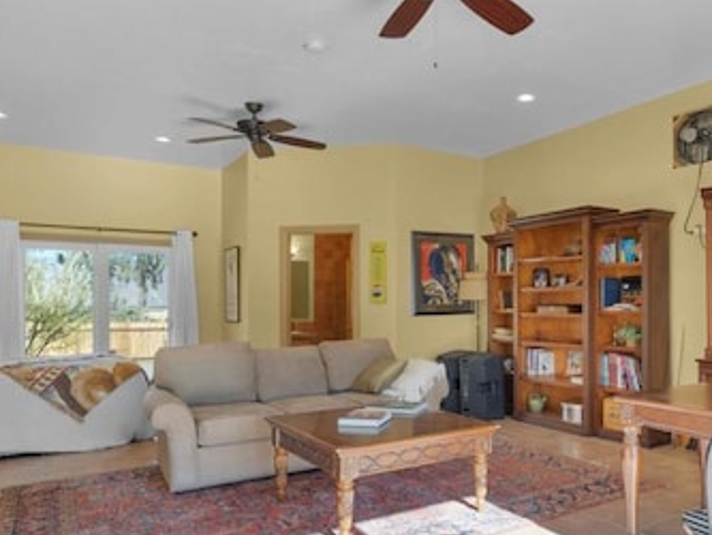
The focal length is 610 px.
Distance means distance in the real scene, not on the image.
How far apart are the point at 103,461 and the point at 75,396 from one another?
1.95 ft

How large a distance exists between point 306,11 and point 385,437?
8.23 ft

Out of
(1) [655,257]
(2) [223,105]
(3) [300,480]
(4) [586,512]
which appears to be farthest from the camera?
(2) [223,105]

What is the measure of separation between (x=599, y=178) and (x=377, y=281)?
2.47m

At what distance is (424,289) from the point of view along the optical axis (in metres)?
6.59

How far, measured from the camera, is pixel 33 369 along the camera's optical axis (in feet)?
16.4

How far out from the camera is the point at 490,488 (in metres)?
3.53

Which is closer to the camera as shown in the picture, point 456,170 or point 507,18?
point 507,18

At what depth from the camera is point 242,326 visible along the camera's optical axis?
276 inches

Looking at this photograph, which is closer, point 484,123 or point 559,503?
point 559,503

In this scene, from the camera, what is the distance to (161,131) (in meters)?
6.44

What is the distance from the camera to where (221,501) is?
11.7 feet

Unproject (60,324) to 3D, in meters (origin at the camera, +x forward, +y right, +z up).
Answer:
(7.30, -3.15, -0.67)

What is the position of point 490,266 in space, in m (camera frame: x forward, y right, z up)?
(6.50, 1.48, 0.00)

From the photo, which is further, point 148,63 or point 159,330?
point 159,330

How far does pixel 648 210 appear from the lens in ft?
15.3

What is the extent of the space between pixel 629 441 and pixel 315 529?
161 cm

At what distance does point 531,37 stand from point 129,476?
3878mm

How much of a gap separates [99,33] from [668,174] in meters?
4.19

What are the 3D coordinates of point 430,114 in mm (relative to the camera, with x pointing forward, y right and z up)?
(5618, 709, 1350)

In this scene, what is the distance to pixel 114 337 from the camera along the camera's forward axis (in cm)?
749

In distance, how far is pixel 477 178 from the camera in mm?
7060

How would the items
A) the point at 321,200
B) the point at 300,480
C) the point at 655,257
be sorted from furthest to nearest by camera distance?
the point at 321,200
the point at 655,257
the point at 300,480
